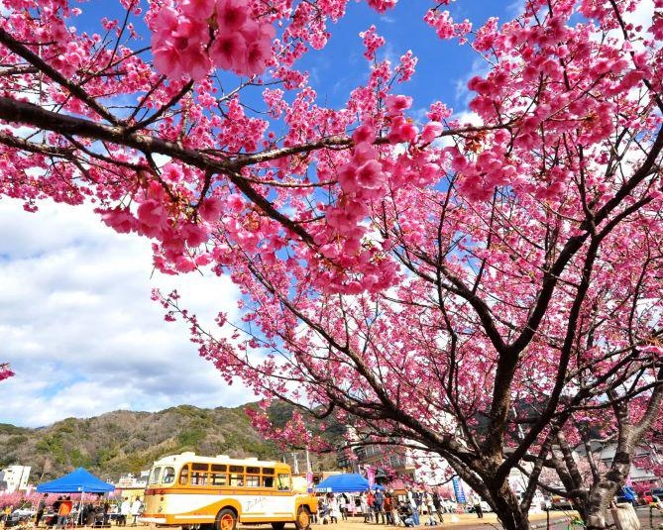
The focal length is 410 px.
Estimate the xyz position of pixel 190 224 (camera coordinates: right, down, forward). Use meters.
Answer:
(-0.77, -0.22, 2.28)

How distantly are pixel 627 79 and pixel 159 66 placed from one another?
3053mm

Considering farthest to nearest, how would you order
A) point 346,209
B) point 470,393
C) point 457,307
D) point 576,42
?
point 470,393 → point 457,307 → point 576,42 → point 346,209

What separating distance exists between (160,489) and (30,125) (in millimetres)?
13275

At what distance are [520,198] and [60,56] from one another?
6.32 meters

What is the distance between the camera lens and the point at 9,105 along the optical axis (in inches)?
64.3

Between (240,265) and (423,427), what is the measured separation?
2.89 metres

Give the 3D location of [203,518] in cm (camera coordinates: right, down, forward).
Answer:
(-378, 750, 1225)

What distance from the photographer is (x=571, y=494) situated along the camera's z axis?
4712 millimetres

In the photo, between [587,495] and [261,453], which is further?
[261,453]

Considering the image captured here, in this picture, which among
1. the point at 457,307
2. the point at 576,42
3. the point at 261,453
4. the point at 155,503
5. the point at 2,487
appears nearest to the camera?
the point at 576,42

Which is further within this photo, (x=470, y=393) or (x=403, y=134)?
(x=470, y=393)

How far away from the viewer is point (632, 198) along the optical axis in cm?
588

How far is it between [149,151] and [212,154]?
302mm

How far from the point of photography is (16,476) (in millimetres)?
45068

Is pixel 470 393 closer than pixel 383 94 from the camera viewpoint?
No

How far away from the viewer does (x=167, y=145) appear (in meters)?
1.93

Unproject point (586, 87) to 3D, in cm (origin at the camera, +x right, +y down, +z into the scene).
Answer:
(187, -130, 304)

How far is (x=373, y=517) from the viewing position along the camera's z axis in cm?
2155

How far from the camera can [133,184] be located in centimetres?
215

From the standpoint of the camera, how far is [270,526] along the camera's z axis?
1839 centimetres

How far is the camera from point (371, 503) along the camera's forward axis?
2094 cm

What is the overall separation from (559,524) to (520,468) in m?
16.2
